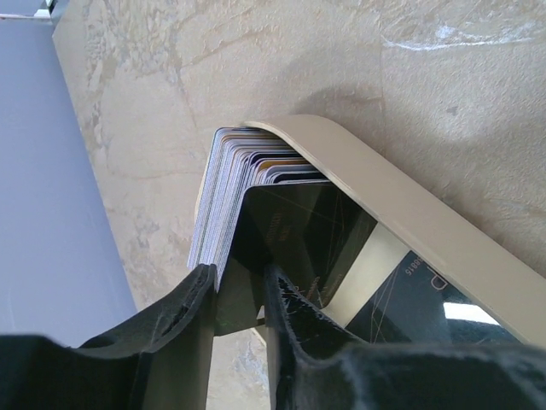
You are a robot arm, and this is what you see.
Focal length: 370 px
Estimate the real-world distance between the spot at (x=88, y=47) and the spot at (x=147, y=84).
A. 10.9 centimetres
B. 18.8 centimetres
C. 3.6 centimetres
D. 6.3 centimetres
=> A. 10.9 centimetres
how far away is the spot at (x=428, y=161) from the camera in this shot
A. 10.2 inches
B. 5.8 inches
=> B. 5.8 inches
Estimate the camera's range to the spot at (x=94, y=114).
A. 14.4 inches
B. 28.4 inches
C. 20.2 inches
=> A. 14.4 inches
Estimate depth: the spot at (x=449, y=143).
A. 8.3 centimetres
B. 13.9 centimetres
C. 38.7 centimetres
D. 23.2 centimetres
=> B. 13.9 centimetres
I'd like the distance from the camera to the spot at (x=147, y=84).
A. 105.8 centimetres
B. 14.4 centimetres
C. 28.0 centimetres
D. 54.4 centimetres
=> C. 28.0 centimetres
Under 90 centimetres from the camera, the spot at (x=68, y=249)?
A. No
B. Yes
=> B. Yes
